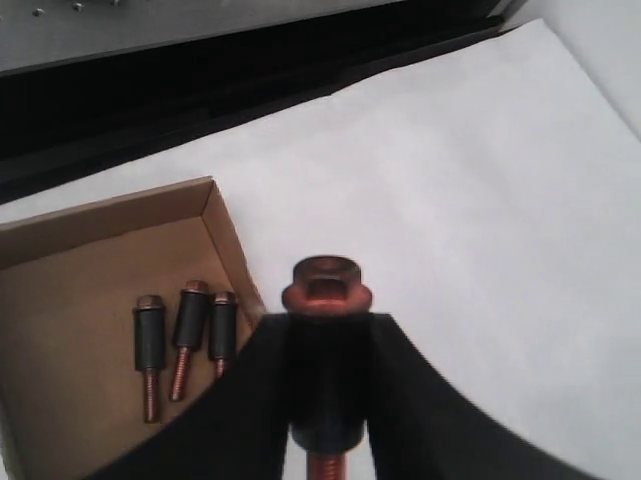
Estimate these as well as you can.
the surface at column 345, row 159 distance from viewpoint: 0.441 m.
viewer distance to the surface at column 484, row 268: 0.448 m.
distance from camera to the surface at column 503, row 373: 0.410 m.
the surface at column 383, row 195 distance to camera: 0.440 m.
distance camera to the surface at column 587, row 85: 0.627 m.
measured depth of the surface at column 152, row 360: 0.294 m.
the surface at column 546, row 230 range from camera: 0.494 m.
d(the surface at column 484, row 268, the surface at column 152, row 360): 0.293 m.
